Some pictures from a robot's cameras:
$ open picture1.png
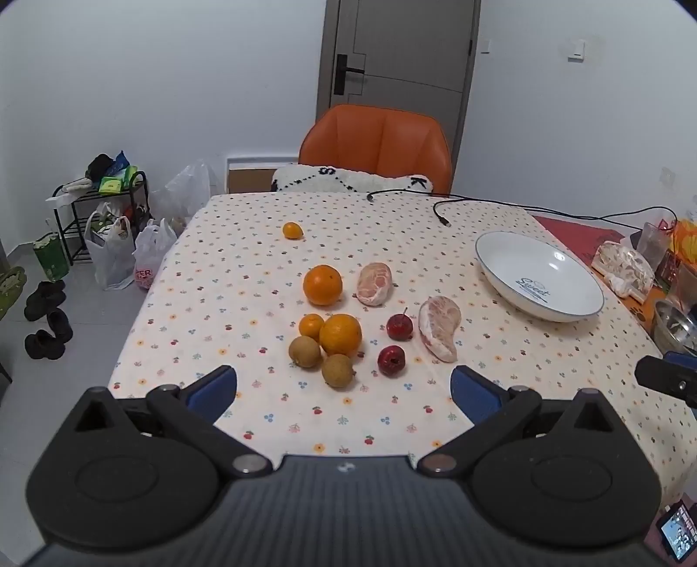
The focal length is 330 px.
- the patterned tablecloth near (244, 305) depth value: 0.331 metres
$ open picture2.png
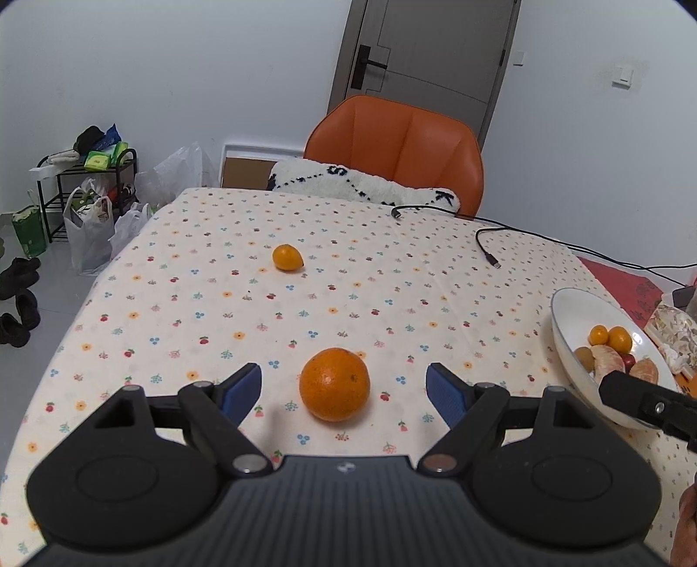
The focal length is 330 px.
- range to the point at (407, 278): 0.331 metres
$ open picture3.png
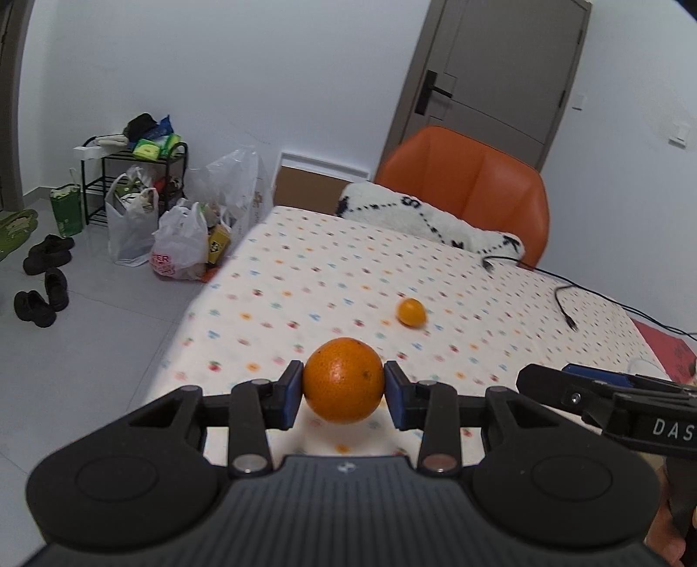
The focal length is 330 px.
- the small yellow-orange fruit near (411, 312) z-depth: 0.278 metres
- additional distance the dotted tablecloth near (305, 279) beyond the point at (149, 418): 0.226 metres
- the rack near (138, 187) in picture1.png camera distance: 1.468 metres
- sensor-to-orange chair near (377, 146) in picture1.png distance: 0.978 metres
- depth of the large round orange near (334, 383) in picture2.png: 0.168 metres
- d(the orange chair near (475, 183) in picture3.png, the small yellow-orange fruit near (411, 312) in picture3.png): 0.684 metres
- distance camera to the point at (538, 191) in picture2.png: 1.188 metres
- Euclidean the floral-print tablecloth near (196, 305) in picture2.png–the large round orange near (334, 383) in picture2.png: 0.137 metres
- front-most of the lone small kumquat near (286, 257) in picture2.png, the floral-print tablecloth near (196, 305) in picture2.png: the floral-print tablecloth
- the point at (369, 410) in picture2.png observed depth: 0.195 metres
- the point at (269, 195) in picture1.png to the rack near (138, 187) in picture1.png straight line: 1.382 metres
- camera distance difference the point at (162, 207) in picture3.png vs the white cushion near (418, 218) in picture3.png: 0.638 metres
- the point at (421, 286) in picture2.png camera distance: 0.323 metres
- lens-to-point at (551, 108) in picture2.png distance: 1.045 metres
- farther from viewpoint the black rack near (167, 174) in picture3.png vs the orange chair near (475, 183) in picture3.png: the black rack
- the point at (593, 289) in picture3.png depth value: 1.046 metres
